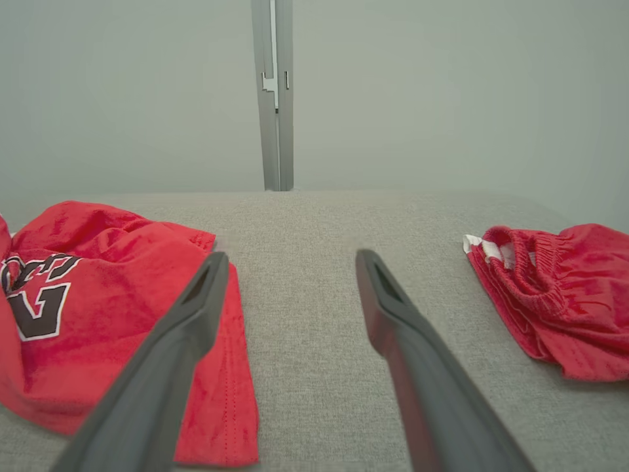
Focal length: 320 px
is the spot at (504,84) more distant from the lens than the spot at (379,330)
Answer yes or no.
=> Yes.
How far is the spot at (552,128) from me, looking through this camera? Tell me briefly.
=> Approximately 76.0 cm.
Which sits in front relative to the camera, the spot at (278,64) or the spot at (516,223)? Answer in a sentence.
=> Pretty sure it's the spot at (516,223).
